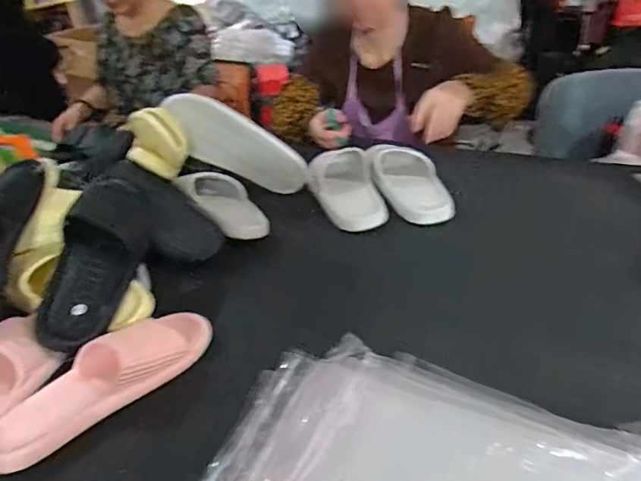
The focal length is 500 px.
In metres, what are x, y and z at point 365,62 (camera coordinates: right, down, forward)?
(0.113, -0.445, 1.243)

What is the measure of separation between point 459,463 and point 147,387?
14.19 inches

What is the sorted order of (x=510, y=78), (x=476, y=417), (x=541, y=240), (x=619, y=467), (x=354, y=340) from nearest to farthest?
1. (x=619, y=467)
2. (x=476, y=417)
3. (x=354, y=340)
4. (x=541, y=240)
5. (x=510, y=78)

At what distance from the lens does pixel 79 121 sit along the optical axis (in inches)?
63.60

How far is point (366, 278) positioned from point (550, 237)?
282 mm

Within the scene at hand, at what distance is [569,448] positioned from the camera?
45.8 cm

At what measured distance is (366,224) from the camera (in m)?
0.84

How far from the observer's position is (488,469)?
454 mm

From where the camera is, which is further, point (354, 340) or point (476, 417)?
point (354, 340)

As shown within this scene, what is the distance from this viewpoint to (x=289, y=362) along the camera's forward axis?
0.57 metres

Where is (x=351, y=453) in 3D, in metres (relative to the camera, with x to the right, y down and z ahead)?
(0.030, 0.206, 0.482)

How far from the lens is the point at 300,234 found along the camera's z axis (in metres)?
0.83

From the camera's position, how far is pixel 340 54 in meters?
1.24

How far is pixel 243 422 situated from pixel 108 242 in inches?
12.09

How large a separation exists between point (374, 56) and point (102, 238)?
837 mm

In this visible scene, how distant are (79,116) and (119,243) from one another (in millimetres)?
1161

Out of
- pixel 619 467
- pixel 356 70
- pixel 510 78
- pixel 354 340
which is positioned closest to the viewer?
pixel 619 467

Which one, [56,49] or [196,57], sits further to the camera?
[56,49]

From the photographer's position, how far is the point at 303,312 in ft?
2.40

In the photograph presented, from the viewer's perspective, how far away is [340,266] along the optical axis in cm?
77.9

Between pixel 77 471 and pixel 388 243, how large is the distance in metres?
0.53

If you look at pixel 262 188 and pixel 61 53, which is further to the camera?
pixel 61 53

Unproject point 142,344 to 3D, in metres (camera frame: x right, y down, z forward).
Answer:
(-0.219, 0.128, 0.620)
